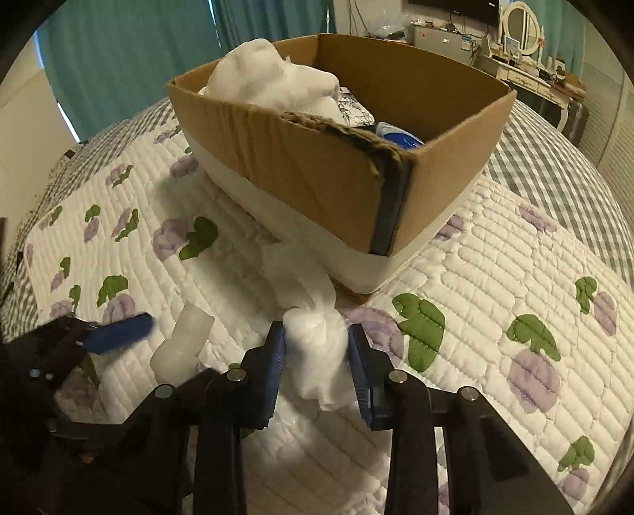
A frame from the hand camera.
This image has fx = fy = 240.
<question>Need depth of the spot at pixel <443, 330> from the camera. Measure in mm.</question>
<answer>123 mm.</answer>
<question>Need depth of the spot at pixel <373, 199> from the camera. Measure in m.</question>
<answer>0.069 m.</answer>
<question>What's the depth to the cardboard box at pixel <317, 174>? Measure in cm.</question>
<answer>7.8 cm.</answer>
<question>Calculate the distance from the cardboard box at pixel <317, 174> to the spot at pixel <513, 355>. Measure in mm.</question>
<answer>147 mm.</answer>
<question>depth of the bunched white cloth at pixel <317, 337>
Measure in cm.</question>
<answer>10.7 cm.</answer>
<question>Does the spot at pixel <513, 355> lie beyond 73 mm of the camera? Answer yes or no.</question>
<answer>Yes.</answer>
